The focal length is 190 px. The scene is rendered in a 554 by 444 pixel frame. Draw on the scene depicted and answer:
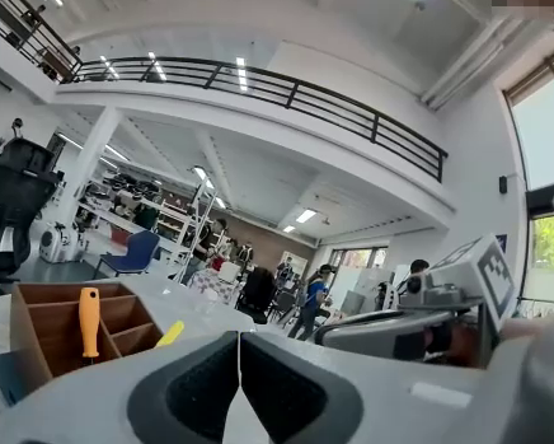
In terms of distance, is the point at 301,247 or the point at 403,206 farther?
the point at 301,247

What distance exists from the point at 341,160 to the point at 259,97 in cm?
152.5

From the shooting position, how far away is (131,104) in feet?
7.258

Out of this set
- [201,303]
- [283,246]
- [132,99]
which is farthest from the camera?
[283,246]

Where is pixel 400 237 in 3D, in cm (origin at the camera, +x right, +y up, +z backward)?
(240.9, -25.8, -353.6)

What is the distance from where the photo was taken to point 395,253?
348.5 cm

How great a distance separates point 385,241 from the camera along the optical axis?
398.9cm

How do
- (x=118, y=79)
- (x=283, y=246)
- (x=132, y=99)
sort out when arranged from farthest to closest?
(x=283, y=246)
(x=118, y=79)
(x=132, y=99)

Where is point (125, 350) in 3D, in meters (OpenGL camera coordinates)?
(-0.222, -0.195, -0.194)

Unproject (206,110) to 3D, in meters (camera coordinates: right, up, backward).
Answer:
(-0.884, 1.526, -2.281)

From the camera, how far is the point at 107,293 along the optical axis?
245 millimetres

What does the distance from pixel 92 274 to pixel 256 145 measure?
277.0 cm

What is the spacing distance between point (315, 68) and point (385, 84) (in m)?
1.353

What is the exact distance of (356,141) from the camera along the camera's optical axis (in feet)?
7.699

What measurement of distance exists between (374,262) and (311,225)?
1.893 meters

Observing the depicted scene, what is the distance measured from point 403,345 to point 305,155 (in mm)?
2391

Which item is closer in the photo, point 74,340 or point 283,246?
point 74,340

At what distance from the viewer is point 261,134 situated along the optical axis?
228.6 cm

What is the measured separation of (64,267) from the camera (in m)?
1.397

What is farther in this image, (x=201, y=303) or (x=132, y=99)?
(x=132, y=99)

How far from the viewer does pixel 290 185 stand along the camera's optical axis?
417.7 centimetres

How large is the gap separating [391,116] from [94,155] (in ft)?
16.052

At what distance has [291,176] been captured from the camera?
377.8 centimetres
